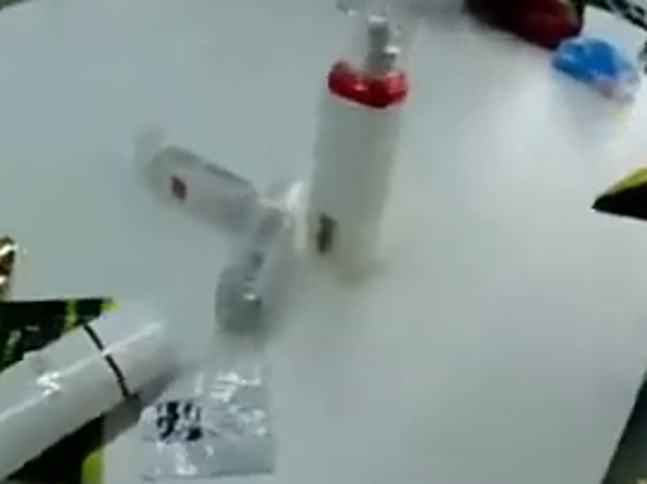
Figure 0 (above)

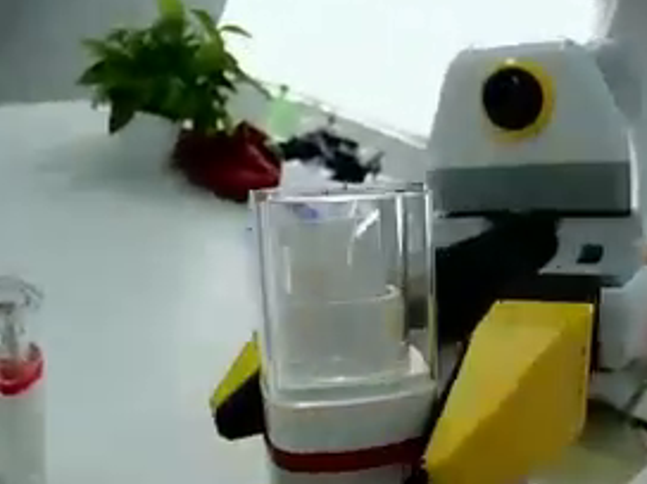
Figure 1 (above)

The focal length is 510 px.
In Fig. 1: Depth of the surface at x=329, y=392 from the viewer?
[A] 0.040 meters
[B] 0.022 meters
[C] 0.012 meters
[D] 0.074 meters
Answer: D
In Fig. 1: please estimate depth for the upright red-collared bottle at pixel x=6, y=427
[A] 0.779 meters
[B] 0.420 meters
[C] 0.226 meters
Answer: C
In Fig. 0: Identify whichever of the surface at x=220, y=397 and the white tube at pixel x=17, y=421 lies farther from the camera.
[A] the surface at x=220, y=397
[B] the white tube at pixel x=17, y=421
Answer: A
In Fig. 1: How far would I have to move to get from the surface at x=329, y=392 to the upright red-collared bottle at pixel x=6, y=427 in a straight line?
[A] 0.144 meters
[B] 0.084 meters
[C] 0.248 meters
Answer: C
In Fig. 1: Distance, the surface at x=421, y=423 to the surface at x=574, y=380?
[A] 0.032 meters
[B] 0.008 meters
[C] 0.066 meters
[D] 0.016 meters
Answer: A
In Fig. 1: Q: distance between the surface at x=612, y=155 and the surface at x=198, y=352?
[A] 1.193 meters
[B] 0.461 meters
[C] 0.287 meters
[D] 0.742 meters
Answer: B
